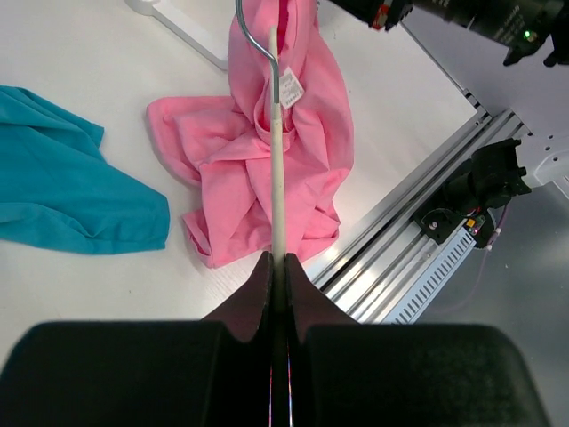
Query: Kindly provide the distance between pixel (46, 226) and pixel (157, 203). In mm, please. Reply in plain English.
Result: Measured in 3D, the distance from pixel (46, 226) to pixel (157, 203) is 128 millimeters.
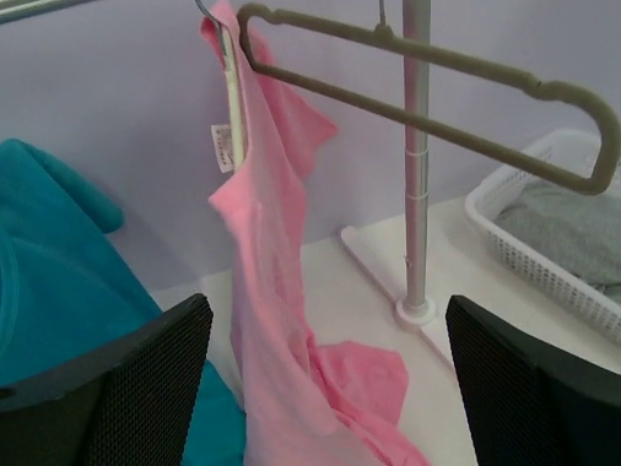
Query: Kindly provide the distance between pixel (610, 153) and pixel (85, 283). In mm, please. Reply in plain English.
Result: Measured in 3D, the distance from pixel (610, 153) to pixel (85, 283) is 466 millimeters.
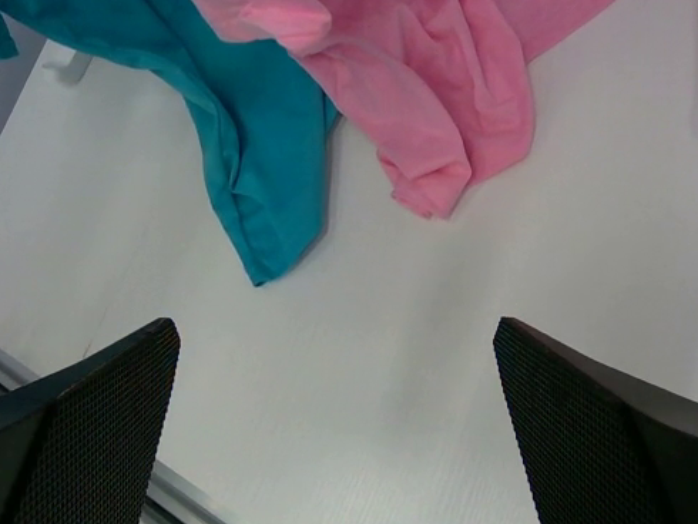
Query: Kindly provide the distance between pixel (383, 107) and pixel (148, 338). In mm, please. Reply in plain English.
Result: Measured in 3D, the distance from pixel (383, 107) to pixel (148, 338) is 284 millimeters.
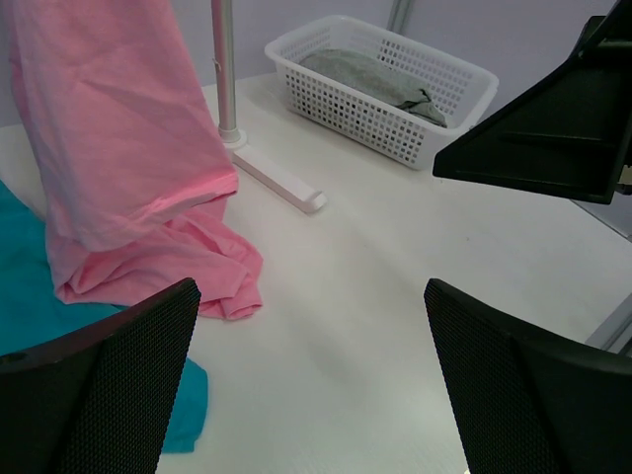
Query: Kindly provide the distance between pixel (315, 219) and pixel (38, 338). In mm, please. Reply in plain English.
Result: Measured in 3D, the distance from pixel (315, 219) to pixel (38, 338) is 329 millimeters.
